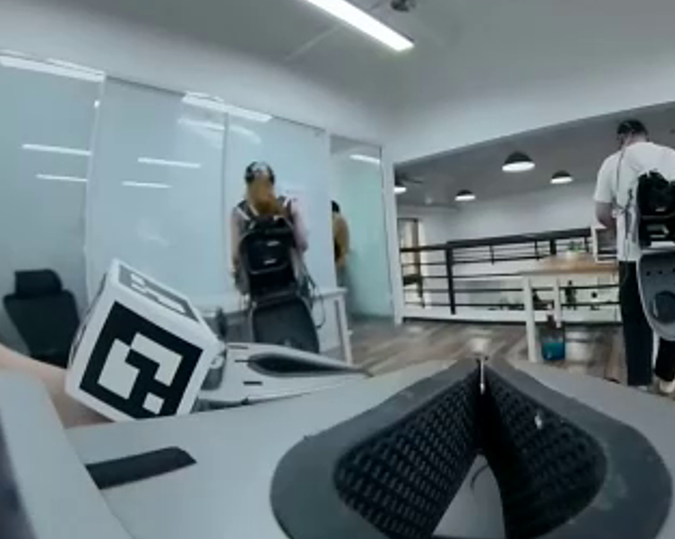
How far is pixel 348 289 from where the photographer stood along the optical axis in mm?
4205

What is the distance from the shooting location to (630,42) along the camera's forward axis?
1.690m

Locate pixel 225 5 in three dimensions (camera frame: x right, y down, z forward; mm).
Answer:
(-1321, -2399, 2736)

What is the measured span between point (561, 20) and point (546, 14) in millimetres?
206

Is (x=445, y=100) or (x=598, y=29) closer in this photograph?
(x=598, y=29)

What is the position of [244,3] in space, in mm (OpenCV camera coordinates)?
(-1170, -2517, 2817)

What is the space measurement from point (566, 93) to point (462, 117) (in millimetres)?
1257

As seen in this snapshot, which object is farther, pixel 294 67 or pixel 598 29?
pixel 294 67

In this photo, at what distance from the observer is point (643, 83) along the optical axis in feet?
5.593

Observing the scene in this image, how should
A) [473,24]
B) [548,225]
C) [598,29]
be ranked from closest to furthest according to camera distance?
[598,29], [473,24], [548,225]

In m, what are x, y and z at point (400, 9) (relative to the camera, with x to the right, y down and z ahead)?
(0.301, -1.905, 1.959)

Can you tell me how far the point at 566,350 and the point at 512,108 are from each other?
2.532m

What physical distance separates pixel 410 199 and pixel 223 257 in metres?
4.358

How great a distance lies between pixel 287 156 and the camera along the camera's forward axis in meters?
3.301

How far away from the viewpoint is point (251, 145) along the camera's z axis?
3.071m

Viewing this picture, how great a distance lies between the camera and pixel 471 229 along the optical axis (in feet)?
19.964

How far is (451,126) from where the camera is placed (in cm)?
343.8

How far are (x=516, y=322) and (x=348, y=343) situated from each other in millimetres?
1993

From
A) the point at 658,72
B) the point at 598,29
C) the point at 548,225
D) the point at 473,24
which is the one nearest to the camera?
the point at 658,72

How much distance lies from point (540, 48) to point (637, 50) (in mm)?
1052

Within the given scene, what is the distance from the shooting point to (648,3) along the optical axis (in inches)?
56.31

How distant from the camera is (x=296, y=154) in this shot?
335.9 cm
